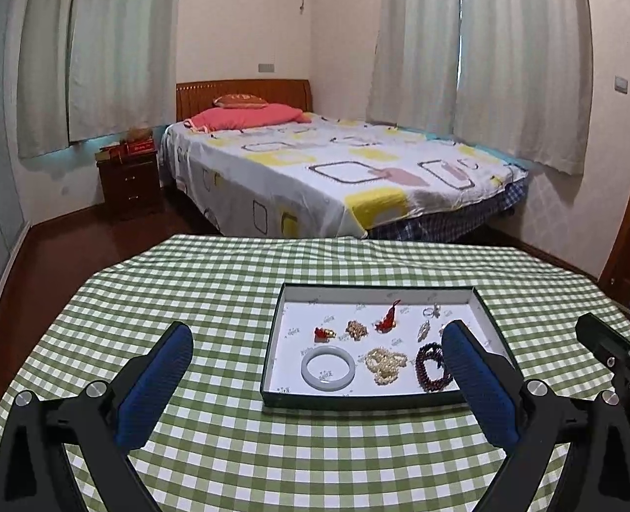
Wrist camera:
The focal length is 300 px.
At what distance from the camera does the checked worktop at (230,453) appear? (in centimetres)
26
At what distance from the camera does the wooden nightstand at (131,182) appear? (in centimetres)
181
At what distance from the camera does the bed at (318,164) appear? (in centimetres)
100
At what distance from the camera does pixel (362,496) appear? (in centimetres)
23
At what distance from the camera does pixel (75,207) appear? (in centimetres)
187
